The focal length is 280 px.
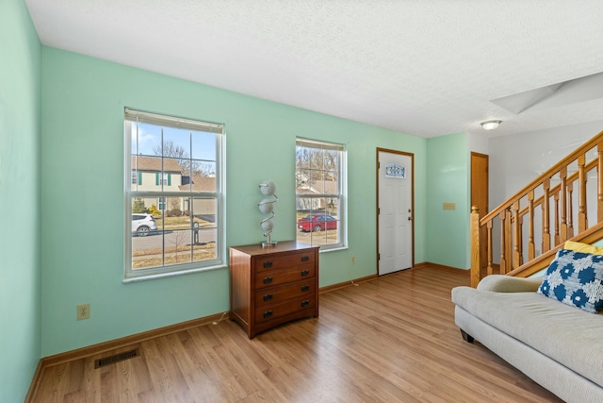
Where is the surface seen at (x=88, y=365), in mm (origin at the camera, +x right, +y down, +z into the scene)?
(-1604, 1232, 2098)

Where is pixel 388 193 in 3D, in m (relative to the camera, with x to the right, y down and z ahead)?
(1.44, -0.12, 4.60)

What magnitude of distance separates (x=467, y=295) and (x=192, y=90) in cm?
311

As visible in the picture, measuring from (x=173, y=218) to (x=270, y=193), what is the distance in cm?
99

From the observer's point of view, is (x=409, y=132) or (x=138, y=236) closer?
(x=138, y=236)

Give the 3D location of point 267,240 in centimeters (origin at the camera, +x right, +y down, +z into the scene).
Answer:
(-39, 44, 320)

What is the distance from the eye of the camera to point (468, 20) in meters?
1.79

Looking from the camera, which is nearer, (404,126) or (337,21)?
(337,21)

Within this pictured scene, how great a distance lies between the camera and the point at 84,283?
2.24 metres

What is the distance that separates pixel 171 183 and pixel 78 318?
4.27 feet

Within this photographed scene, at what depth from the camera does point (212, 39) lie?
201cm

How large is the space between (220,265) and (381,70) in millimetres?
2429

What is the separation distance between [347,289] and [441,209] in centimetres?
241

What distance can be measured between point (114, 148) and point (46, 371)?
1726mm

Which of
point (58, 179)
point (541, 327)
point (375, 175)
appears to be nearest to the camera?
point (541, 327)

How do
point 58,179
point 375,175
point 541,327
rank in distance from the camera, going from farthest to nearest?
1. point 375,175
2. point 58,179
3. point 541,327

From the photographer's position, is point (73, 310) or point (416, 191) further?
point (416, 191)

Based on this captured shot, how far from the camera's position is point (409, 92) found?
2.98 metres

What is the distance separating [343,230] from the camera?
13.2 ft

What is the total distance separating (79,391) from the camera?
1823mm

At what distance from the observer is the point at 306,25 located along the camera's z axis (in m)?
1.84

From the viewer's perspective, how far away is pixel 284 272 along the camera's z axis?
2.74m

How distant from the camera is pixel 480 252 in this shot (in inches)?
132
